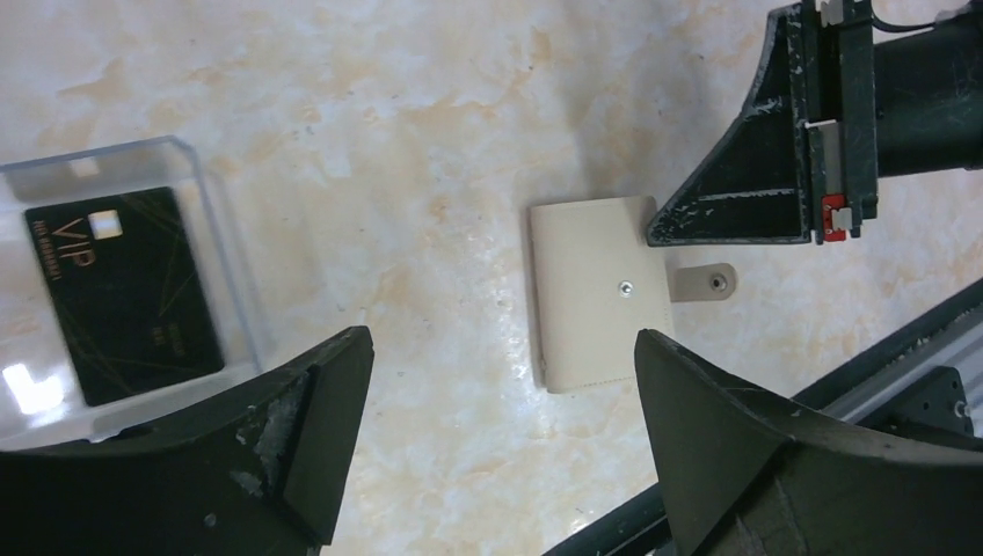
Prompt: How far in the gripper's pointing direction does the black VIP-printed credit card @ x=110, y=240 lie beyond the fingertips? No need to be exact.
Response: 7 cm

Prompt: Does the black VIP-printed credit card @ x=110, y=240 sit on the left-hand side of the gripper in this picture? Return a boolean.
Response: True

